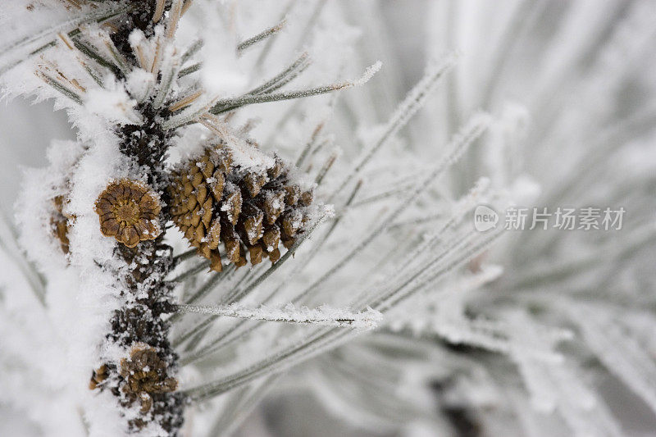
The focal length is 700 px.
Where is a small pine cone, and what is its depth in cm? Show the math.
Pixel: (238, 207)
Opposite edges: (169, 191), (307, 222)
Apparent size = √((307 − 169)² + (222 − 191)²) = 141 px
Actual size ≈ 4.0 cm
Distance from the camera = focal length × actual size / apparent size = 700 × 4.0 / 141 = 19.9 cm
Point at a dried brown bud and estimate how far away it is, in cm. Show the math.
Pixel: (129, 212)
Opposite edges: (107, 186), (151, 238)
Apparent size = √((151 − 107)² + (238 − 186)²) = 68 px
Actual size ≈ 1.9 cm
Distance from the camera = focal length × actual size / apparent size = 700 × 1.9 / 68 = 19.6 cm
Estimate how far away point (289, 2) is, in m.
0.237
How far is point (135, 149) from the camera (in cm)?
20.0
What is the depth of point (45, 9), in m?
0.180
